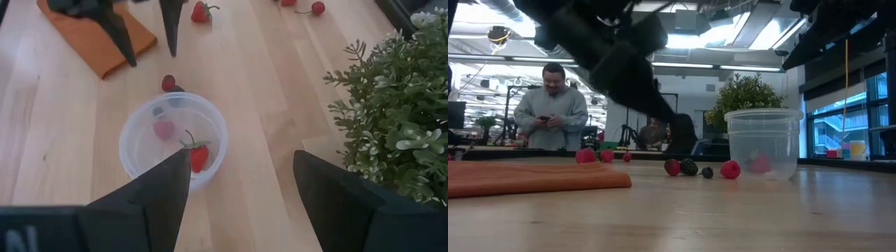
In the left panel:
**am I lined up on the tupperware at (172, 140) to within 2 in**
No

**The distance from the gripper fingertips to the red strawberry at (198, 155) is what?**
7.0 in

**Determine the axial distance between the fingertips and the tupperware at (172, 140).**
7.1 in

